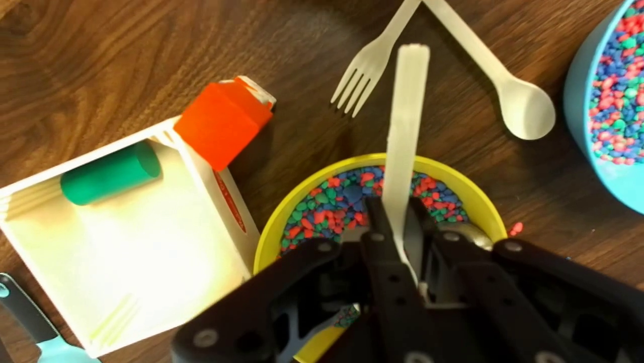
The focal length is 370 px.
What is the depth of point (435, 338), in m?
0.075
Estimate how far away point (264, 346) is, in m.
0.086
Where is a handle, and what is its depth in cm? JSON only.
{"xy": [16, 301], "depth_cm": 30.4}
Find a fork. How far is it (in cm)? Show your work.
Location: (368, 66)
Opposite edges: (365, 46), (388, 59)
Size in pixels = √((388 - 365)² + (59 - 46)²) = 26 px
Real size ≈ 1.9 cm
Depth = focal length × real size / size in pixels = 370 × 1.9 / 26 = 27.0 cm
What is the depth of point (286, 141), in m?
0.288
